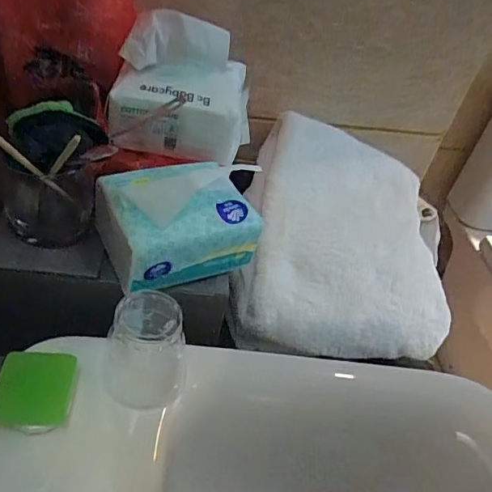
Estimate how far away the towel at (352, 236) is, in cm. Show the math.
Edge pixels: (319, 121), (319, 357)
Physical size ≈ 27.9 cm
Apparent size = 357 − 121 = 236 px
Focal length ≈ 460 px
Distance = focal length × physical size / apparent size = 460 × 27.9 / 236 = 54.4 cm
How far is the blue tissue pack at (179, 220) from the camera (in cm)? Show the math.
Edge pixels: (95, 223), (263, 223)
Physical size ≈ 15.2 cm
Apparent size = 263 − 95 = 168 px
Distance = focal length × physical size / apparent size = 460 × 15.2 / 168 = 41.6 cm
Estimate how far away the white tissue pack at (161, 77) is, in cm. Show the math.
Edge pixels: (176, 11), (176, 158)
Physical size ≈ 14.4 cm
Apparent size = 158 − 11 = 147 px
Distance = focal length × physical size / apparent size = 460 × 14.4 / 147 = 45.1 cm
